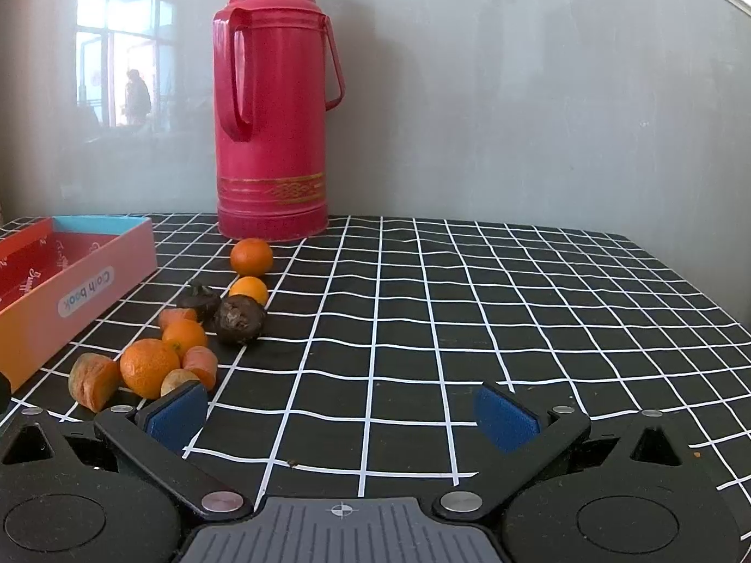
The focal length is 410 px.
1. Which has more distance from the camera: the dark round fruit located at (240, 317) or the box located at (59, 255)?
box
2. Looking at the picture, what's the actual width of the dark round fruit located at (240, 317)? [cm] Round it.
4
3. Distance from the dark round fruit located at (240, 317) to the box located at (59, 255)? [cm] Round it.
32
